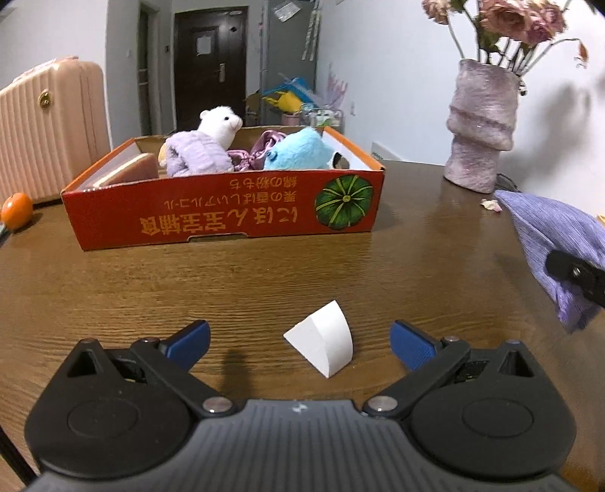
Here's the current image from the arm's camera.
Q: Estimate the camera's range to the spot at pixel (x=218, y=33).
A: Around 127.0 in
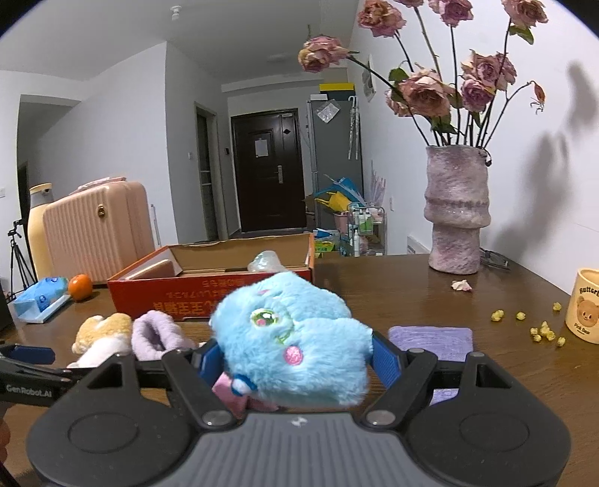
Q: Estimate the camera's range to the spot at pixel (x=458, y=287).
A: Around 15.8 in
